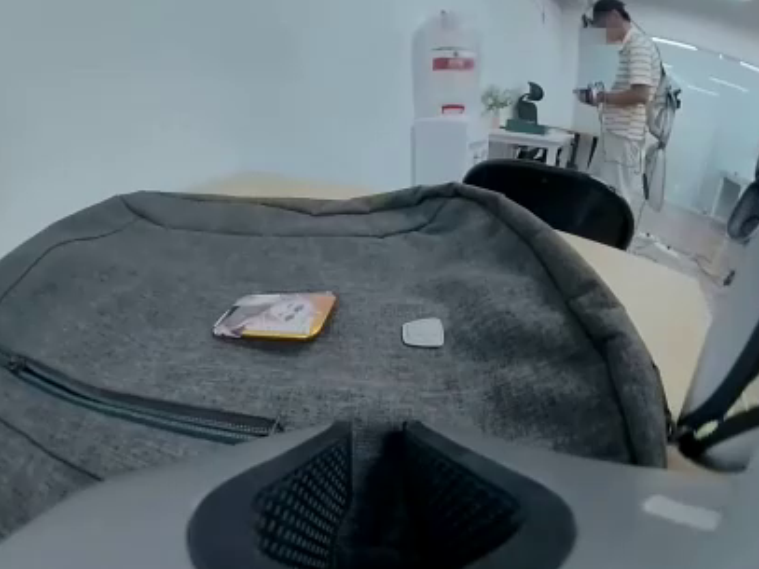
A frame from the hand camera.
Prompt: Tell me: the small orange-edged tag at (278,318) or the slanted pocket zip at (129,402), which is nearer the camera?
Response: the slanted pocket zip

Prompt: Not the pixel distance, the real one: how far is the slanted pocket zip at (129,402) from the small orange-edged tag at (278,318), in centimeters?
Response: approx. 7.9 cm

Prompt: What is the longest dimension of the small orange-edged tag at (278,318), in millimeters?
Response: approx. 56 mm

